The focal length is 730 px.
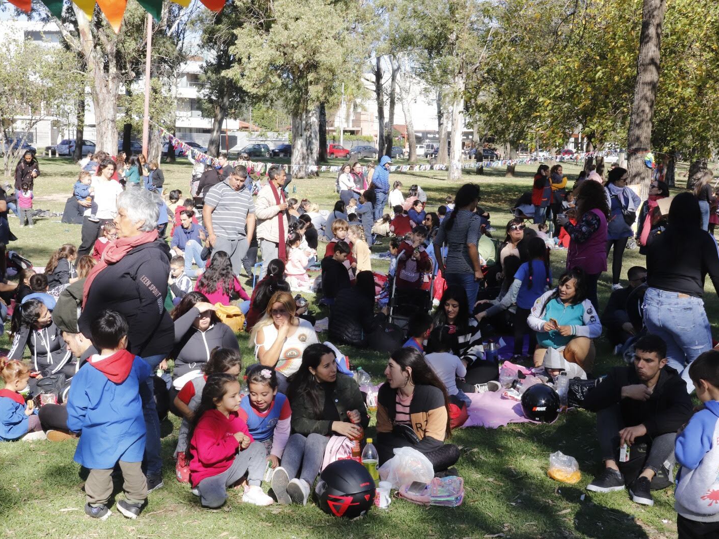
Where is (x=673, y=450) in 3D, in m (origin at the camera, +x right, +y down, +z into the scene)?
(2.23, 1.29, 5.22)

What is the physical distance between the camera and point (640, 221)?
16.0 metres

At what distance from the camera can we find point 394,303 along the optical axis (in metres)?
9.83

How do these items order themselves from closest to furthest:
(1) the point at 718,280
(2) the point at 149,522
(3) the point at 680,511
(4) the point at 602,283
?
(3) the point at 680,511, (2) the point at 149,522, (1) the point at 718,280, (4) the point at 602,283

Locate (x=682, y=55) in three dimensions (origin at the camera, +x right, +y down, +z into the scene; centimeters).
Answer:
(904, -600, 2054)

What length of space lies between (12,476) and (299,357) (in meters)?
2.47

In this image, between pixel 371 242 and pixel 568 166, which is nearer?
pixel 371 242

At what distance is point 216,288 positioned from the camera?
26.1ft

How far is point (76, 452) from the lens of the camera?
14.7 ft

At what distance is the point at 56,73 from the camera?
30.0 m

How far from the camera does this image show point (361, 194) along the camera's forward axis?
16781 mm

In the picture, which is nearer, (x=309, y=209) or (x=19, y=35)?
(x=309, y=209)

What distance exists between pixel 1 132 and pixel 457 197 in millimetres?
27456

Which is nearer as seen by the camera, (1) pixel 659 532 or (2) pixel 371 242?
(1) pixel 659 532

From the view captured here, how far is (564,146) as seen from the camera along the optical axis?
77.5ft

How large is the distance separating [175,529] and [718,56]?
796 inches

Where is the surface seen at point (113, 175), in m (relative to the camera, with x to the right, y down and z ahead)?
(-3.71, -1.42, 11.04)

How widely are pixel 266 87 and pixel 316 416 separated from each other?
27.7 meters

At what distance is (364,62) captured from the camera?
3809cm

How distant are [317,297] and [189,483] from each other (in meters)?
6.14

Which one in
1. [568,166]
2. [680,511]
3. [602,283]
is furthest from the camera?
[568,166]

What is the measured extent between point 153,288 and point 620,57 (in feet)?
62.9

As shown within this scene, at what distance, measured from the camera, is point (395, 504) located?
4981mm
